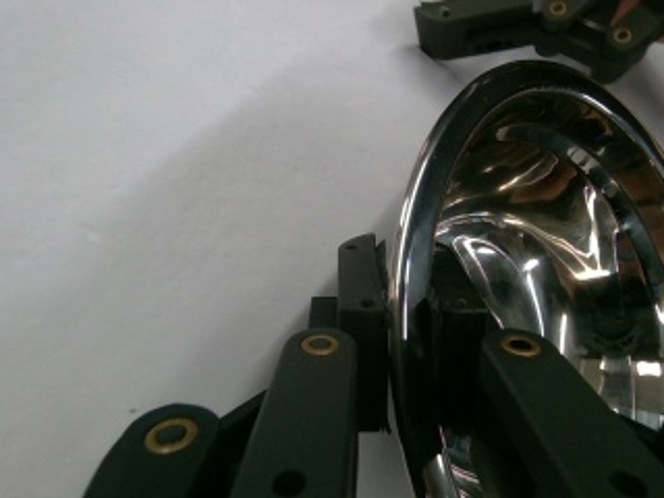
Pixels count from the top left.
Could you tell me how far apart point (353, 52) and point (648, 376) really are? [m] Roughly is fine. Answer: 0.15 m
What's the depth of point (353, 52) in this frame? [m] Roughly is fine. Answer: 0.16 m
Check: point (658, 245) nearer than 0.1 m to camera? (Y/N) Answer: N
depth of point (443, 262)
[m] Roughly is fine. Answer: 0.09 m
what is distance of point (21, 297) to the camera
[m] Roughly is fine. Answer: 0.10 m
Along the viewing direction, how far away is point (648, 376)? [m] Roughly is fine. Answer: 0.15 m
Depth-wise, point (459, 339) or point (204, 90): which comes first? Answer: point (459, 339)
